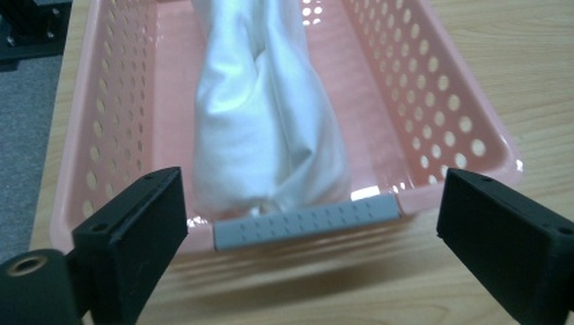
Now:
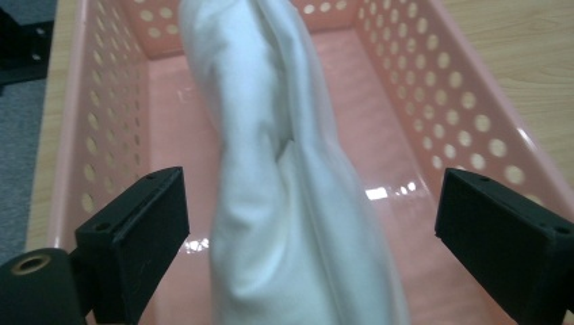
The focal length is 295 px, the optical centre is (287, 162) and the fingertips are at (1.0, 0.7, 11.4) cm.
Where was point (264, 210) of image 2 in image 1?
[237, 68]
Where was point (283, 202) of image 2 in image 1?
[254, 74]
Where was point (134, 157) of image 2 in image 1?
[141, 78]
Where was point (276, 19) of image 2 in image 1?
out of view
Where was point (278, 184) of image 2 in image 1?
[251, 63]
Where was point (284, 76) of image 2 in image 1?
out of view
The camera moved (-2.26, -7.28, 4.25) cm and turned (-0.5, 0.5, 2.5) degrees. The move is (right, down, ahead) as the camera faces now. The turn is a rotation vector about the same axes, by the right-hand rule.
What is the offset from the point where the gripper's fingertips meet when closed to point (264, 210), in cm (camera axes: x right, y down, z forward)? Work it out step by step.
Match in image 1: (237, 68)
Lens distortion: small
Without the rotation = (237, 68) rotated by (0.5, -0.5, -2.5) degrees = (230, 67)
Shift in y = 67 - 210 = -143 px
Pixels from centre = 67 - 162 = -95 px
Depth = (focal length · move down - pixels from centre · move ahead) / shift = (295 · (-7.28) - (-95) · 4.25) / (-143) = (-2147.6 - (-403.75)) / (-143) = -1743.85 / (-143) = 12.2 cm
Right of the camera = (x - centre x) · depth / focal length = (264 - 287) · 12.2 / 295 = -1.0 cm
Down from the camera = (y - centre y) · depth / focal length = (210 - 162) · 12.2 / 295 = 2.0 cm
From the fingertips = (right, down, depth) - fingertips = (-1.0, 2.0, 12.2) - (1.0, 0.7, 11.4) = (-2.0, 1.3, 0.8) cm
Between the fingers? maybe
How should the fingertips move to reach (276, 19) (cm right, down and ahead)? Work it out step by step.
Match in image 1: out of view, so can't triangulate
Depth ≈ 15.6 cm
Right of the camera = (x - centre x) · depth / focal length = (276 - 287) · 15.6 / 295 = -0.6 cm
Down from the camera = (y - centre y) · depth / focal length = (19 - 162) · 15.6 / 295 = -7.6 cm
From the fingertips = (right, down, depth) - fingertips = (-0.6, -7.6, 15.6) - (1.0, 0.7, 11.4) = (-1.6, -8.3, 4.2) cm
Between the fingers? no
